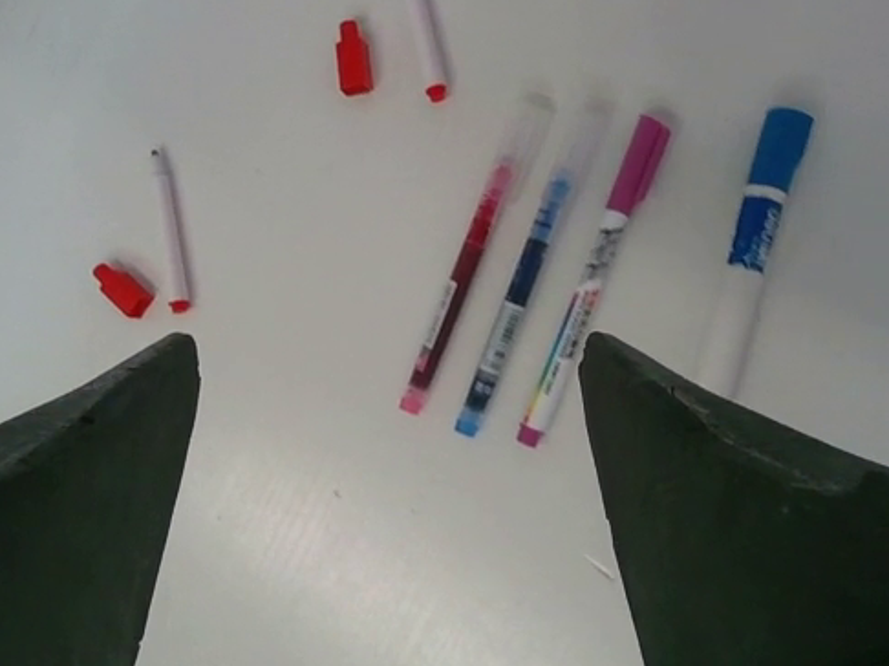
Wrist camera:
which closer to hand, the red pen located at (524, 143) or the red cap located at (352, 53): the red pen
the blue pen located at (564, 182) ahead of fingertips along the gripper's axis: 12.9 centimetres
lateral correction for the blue pen located at (564, 182): right
